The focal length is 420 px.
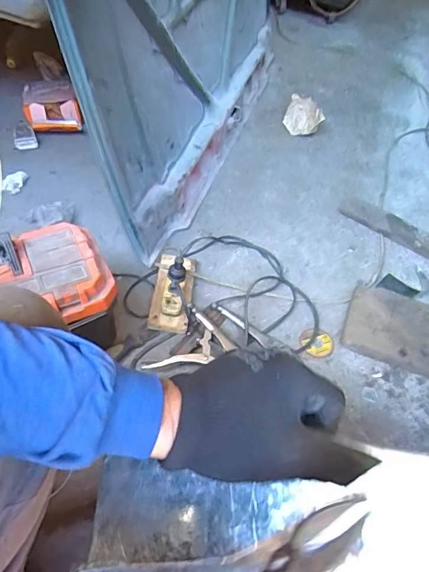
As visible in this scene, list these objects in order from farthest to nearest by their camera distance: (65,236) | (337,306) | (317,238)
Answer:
1. (317,238)
2. (337,306)
3. (65,236)

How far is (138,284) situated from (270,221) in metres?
0.40

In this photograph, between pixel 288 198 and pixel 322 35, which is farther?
pixel 322 35

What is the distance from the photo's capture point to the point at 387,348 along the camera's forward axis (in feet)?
2.74

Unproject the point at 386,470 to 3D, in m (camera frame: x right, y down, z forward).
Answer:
(0.090, 0.096, 0.218)

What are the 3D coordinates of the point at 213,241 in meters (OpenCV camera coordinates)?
(-0.004, -0.109, 1.037)

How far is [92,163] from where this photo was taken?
1185 mm

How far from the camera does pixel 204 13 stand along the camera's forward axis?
3.607 ft

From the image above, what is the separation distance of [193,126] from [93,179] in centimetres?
30.6

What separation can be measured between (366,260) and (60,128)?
0.97 metres

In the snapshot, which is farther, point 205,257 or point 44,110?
point 44,110

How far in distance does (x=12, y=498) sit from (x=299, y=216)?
0.95m

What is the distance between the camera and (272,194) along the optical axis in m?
1.19

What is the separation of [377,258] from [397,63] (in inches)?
49.47

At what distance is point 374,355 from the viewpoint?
0.86m

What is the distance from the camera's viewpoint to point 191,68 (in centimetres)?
103.7

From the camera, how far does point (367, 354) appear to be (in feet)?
2.83

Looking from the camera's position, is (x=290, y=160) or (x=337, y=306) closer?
(x=337, y=306)

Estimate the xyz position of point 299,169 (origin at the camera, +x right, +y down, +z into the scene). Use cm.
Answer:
(25.7, -35.0, 126.1)

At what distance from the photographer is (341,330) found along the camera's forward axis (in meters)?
0.89

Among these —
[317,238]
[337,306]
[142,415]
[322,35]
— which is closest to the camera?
[142,415]

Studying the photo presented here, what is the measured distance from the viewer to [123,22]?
746mm

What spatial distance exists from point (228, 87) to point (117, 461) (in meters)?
1.21
